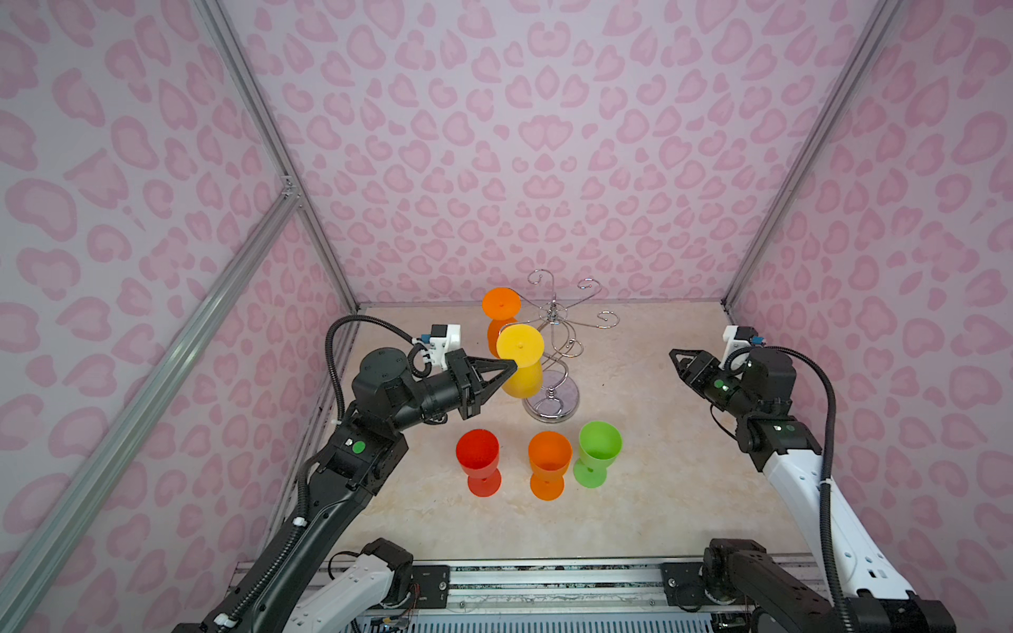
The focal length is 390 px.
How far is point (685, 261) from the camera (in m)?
1.157
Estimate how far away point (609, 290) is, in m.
1.241
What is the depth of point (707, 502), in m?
0.851
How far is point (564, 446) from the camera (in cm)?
76.5
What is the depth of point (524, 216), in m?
1.040
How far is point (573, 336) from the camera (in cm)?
82.7
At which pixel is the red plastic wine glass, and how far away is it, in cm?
(478, 451), 78.8 cm
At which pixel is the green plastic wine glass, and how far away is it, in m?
(600, 443), 0.824 m
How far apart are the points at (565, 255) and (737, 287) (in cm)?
54.0
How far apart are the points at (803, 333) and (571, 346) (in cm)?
59.0
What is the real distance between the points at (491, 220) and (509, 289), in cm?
34.0
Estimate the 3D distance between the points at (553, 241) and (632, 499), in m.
0.682
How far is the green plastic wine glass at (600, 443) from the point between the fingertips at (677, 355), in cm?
23.8
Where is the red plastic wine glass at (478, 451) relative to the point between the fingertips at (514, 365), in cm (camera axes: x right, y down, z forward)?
-7.5, 18.3, 17.8
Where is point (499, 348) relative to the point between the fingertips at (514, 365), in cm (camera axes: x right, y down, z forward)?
-2.4, -2.7, 1.3
